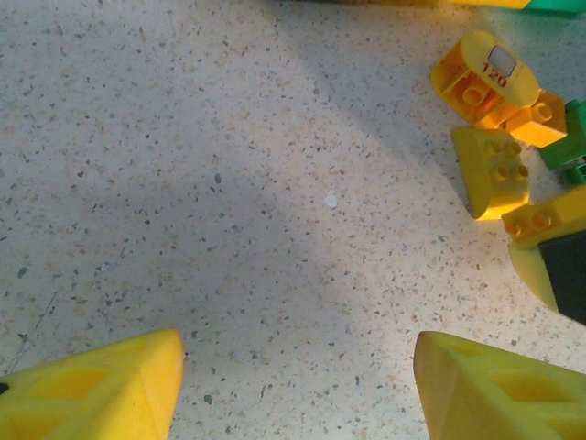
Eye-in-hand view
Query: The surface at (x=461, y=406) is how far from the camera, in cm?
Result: Depth: 6.8 cm.
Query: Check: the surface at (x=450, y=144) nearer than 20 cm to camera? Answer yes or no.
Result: No
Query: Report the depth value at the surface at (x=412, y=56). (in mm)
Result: It's about 251 mm away.
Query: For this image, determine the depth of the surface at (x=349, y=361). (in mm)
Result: Depth: 180 mm.
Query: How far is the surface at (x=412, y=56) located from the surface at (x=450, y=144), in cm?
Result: approx 7.0 cm
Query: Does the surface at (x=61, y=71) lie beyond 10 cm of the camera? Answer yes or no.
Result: Yes
